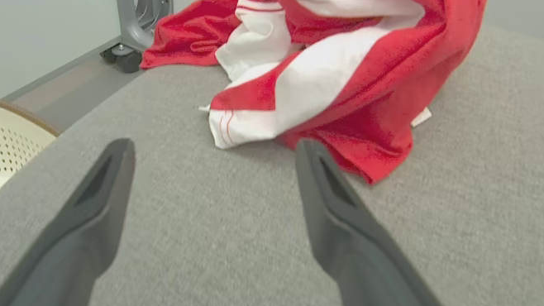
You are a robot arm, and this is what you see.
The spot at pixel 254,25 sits 296 millimetres from the camera.
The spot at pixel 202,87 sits 304 millimetres from the camera.
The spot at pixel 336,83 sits 213 millimetres from the camera.
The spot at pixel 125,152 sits 98 millimetres from the camera.
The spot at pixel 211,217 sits 217 millimetres from the camera.
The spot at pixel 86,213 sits 78 millimetres from the camera.
